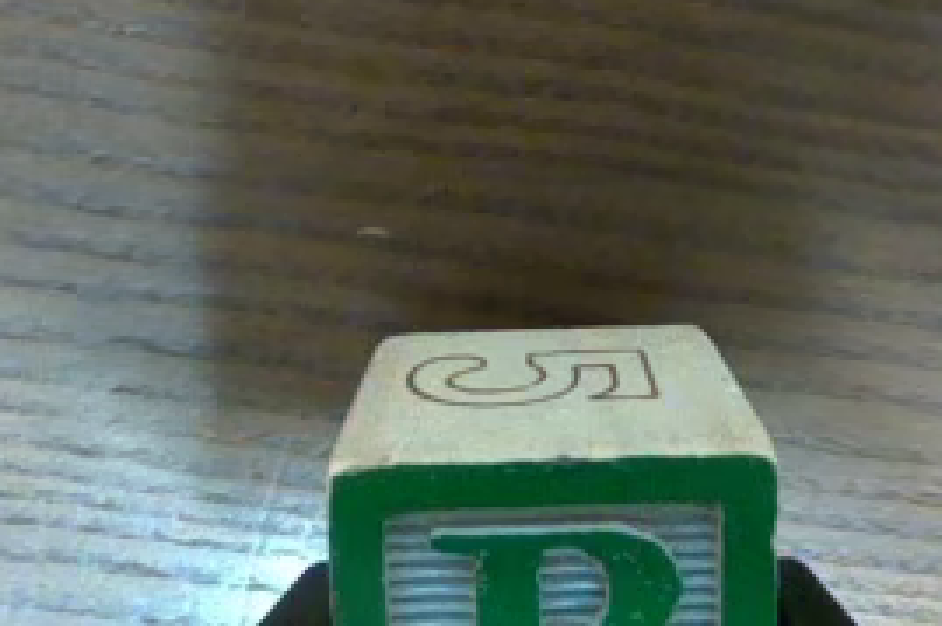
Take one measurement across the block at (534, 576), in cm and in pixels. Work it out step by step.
Actual size ≈ 2.8 cm
Edge pixels: (335, 584), (773, 568)
Size in pixels = √((773 − 335)² + (584 − 568)²) = 438 px
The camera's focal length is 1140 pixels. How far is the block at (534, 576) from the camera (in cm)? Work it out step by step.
Distance = focal length × actual size ÷ size in pixels = 1140 × 2.8 ÷ 438 = 7.3 cm
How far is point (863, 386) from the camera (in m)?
0.118
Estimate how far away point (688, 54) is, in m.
0.111
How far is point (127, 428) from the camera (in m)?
0.114
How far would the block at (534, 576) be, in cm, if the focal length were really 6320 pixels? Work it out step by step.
Distance = focal length × actual size ÷ size in pixels = 6320 × 2.8 ÷ 438 = 40.4 cm
